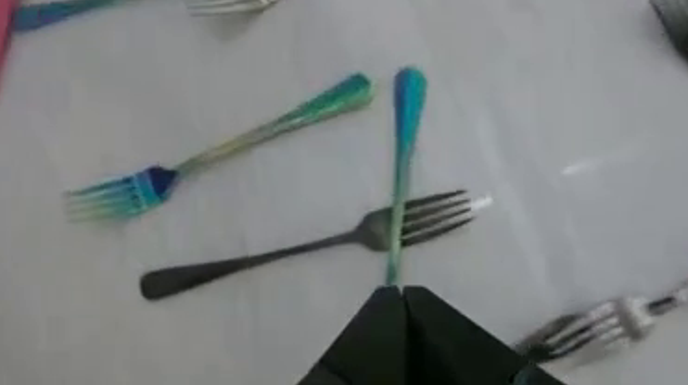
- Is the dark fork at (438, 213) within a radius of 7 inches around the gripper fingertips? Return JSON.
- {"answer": false}
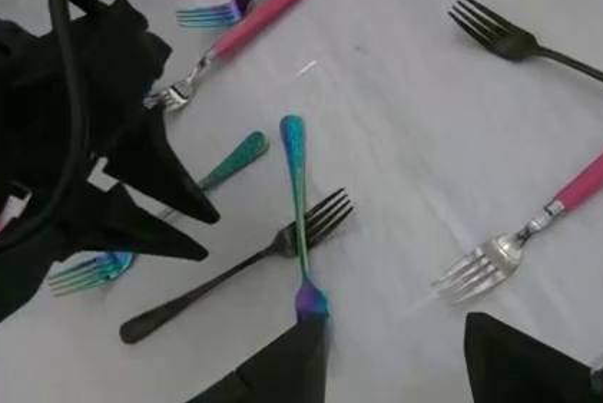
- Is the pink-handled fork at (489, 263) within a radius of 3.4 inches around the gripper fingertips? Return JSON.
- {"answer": false}
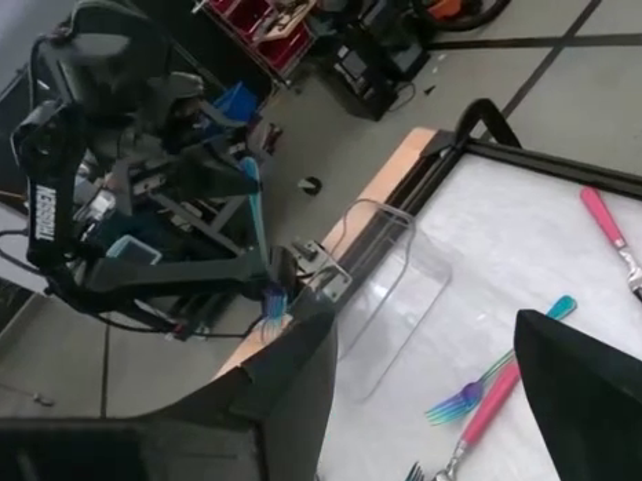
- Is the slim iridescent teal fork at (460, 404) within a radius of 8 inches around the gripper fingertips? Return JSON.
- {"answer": false}
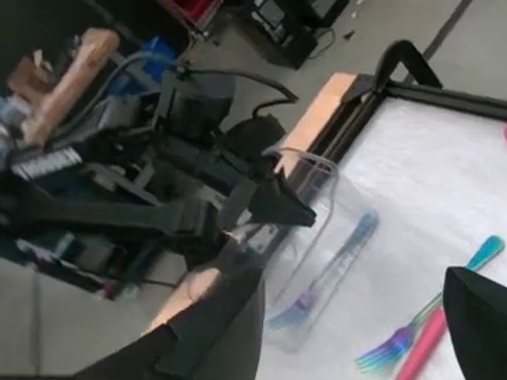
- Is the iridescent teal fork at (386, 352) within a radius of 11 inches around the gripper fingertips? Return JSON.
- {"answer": false}
